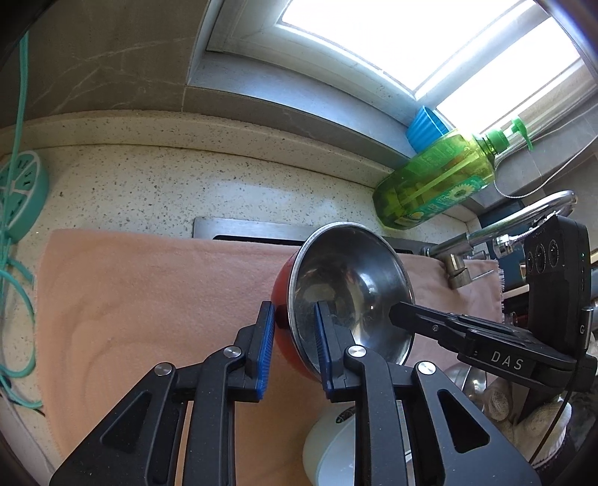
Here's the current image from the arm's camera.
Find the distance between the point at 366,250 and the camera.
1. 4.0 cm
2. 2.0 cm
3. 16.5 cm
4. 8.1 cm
3. 16.5 cm
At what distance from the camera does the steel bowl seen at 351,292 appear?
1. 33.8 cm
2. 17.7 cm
2. 17.7 cm
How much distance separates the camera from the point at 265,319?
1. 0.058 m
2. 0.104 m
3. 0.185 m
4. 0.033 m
2. 0.104 m
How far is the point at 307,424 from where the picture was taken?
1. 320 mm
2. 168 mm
2. 168 mm
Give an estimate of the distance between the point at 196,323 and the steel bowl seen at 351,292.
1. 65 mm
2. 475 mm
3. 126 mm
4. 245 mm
3. 126 mm
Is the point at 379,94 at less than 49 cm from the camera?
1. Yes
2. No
1. Yes
